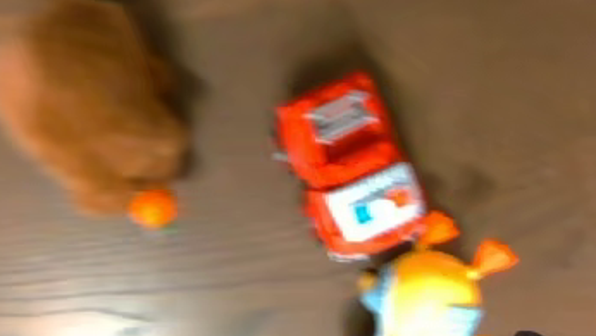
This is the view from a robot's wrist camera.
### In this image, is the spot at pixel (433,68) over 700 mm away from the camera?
no

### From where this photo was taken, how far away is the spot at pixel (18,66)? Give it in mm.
236 mm

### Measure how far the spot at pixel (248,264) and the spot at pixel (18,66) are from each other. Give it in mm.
173 mm

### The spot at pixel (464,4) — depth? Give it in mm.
339 mm

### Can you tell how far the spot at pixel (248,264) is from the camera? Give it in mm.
338 mm

